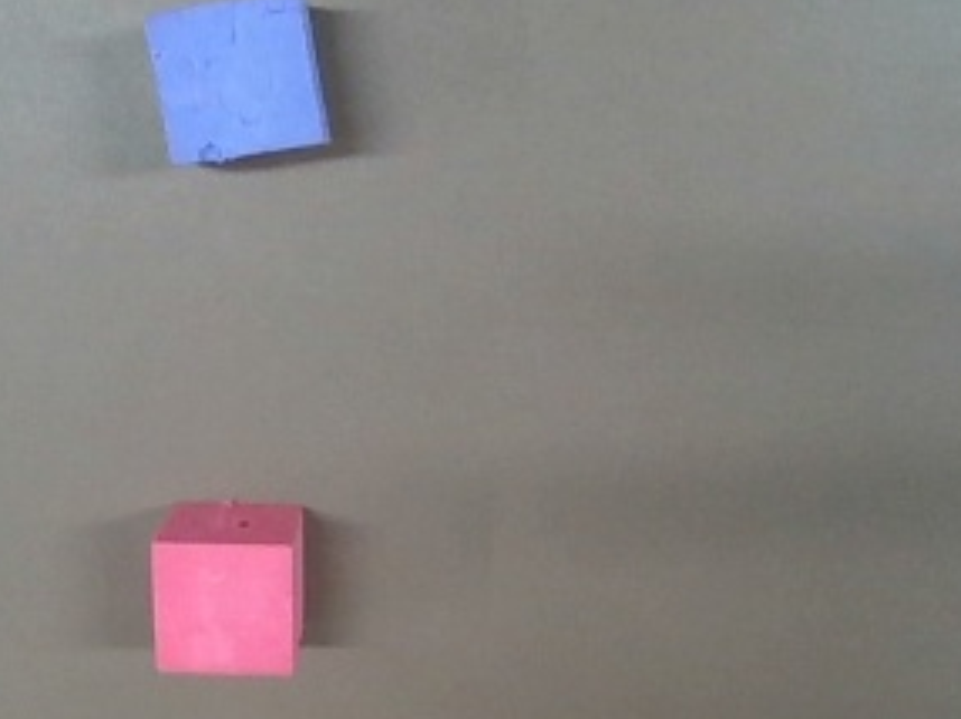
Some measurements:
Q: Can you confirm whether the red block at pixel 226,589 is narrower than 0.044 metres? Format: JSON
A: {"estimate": false}
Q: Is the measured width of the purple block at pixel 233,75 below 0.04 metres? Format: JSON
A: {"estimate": false}
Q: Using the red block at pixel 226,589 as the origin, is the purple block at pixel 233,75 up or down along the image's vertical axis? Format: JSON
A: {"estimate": "up"}
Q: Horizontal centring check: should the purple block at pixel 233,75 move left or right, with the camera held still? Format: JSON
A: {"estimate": "right"}
